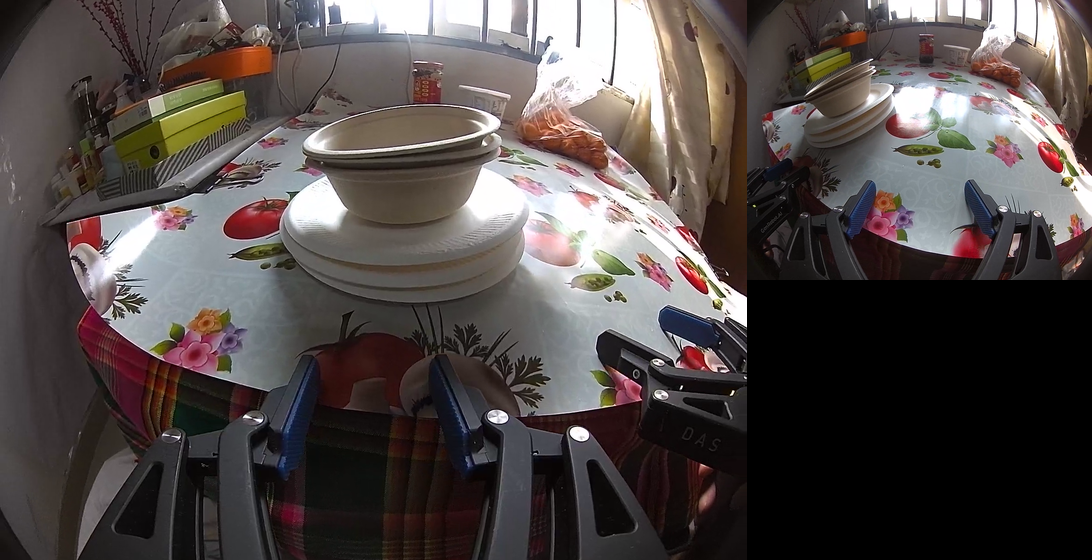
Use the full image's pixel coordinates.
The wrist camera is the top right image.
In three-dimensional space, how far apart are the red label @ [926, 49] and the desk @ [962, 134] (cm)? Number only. 47.5
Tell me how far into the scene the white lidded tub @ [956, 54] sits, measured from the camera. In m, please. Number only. 0.432
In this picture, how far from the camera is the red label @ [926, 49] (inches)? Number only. 17.5
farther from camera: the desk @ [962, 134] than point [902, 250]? Yes
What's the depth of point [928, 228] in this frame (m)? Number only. 0.093
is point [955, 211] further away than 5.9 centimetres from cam Yes
